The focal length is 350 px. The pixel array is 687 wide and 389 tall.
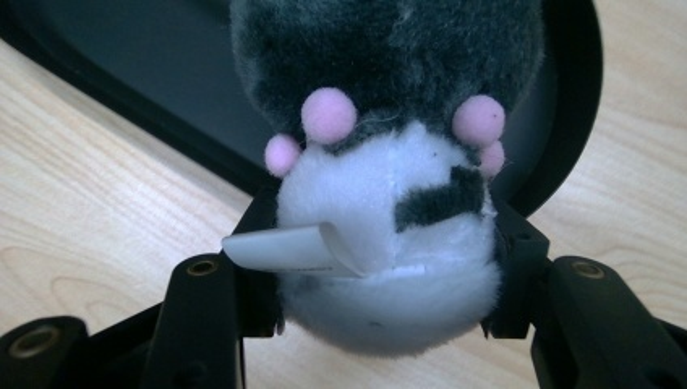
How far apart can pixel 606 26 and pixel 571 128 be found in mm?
67

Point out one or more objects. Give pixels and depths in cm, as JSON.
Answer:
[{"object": "grey-and-white plush toy", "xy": [389, 201], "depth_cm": 5.9}]

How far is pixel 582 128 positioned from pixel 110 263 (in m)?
0.221

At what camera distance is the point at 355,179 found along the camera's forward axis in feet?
0.197

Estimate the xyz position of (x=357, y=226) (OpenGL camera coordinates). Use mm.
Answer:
(2, -5, -60)

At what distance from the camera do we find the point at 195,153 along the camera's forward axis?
0.167 metres

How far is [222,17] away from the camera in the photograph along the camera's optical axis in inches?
6.72

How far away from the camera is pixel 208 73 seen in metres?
0.171

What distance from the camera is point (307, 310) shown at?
0.237 feet

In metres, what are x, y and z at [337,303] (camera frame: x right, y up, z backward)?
(-0.001, -0.021, -0.066)

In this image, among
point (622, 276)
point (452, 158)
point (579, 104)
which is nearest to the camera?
point (452, 158)

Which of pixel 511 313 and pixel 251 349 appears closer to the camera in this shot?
pixel 511 313

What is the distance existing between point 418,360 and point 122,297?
0.148 meters

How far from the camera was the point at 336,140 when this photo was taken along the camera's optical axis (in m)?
0.060

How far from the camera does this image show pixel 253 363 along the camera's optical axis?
170 mm

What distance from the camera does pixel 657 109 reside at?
0.169m

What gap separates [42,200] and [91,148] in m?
0.035
